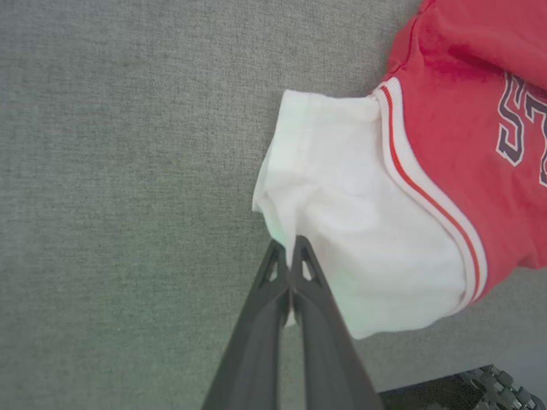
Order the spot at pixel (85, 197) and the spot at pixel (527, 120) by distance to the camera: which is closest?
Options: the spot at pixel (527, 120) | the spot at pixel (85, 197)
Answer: the spot at pixel (85, 197)
